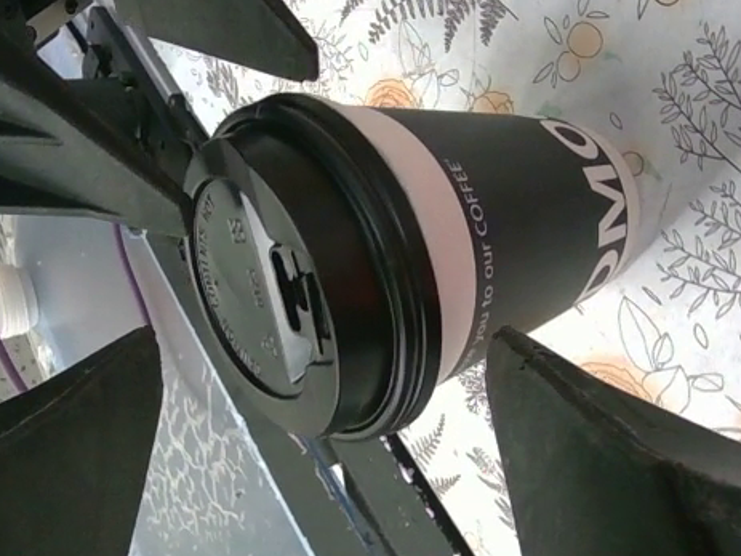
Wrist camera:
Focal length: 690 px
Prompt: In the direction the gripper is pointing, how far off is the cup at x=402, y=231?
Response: 1.5cm

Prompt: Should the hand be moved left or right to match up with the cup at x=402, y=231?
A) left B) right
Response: B

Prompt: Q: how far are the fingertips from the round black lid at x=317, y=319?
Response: 0.4cm

